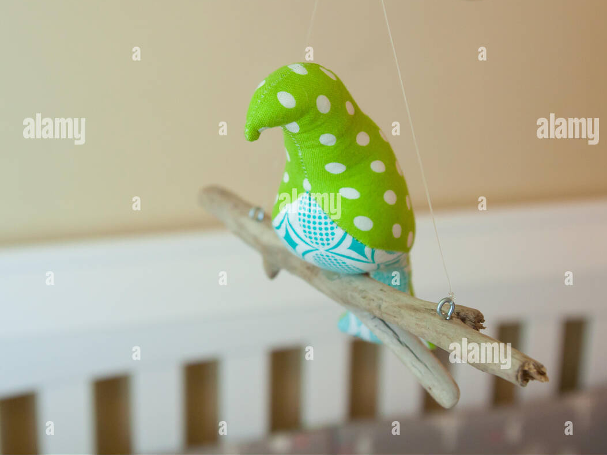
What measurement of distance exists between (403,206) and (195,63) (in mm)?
592

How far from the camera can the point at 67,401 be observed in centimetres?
96

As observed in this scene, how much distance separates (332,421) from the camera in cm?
114

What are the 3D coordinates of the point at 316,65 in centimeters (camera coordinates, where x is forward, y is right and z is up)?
(45, 1, 11)

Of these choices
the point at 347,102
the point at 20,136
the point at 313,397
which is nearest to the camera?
the point at 347,102

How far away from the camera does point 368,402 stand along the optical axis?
1.23 metres

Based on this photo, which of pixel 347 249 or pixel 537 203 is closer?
pixel 347 249

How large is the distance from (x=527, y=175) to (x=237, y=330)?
2.01ft

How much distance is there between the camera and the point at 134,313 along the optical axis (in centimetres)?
97

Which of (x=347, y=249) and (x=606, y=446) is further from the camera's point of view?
(x=606, y=446)

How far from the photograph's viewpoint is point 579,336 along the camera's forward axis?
1.36m

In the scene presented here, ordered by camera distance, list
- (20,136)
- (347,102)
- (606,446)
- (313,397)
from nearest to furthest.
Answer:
(347,102)
(20,136)
(313,397)
(606,446)

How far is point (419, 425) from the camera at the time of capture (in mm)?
1206

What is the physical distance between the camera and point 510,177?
121cm

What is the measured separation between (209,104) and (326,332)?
417 mm

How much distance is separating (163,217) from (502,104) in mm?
620

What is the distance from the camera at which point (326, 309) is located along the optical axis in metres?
1.09

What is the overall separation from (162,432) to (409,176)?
0.57 m

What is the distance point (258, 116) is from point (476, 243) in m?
0.82

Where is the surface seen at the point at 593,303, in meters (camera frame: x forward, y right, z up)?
(1.27, 0.56, -0.15)

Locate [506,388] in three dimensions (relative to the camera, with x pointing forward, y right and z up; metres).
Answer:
(1.37, 0.42, -0.34)

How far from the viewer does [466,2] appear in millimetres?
1092

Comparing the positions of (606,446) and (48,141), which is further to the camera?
(606,446)
